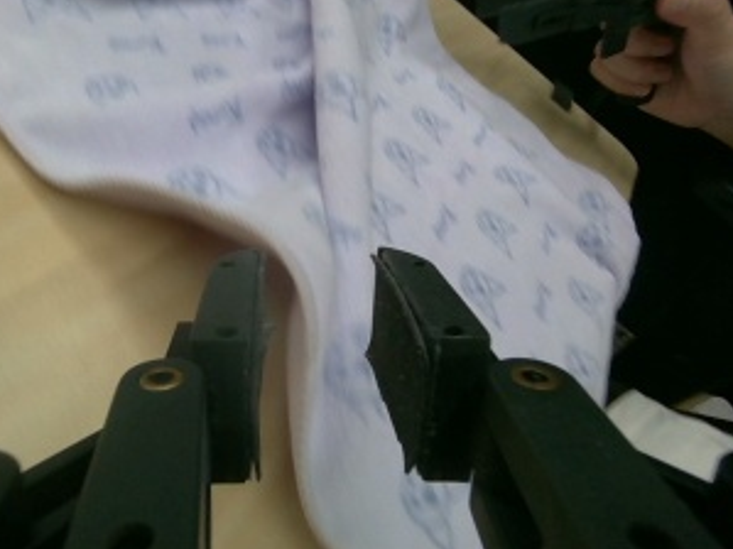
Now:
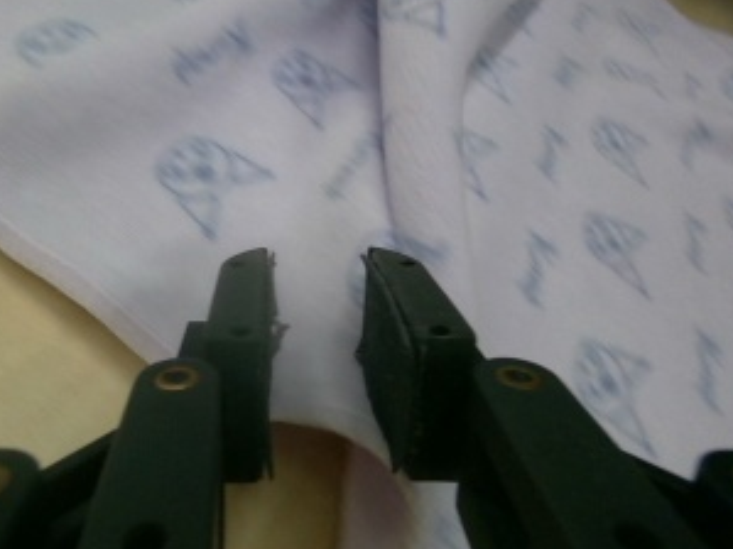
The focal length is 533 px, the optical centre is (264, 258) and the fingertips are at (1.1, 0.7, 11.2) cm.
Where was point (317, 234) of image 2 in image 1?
[283, 254]
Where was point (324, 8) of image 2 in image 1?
[295, 104]
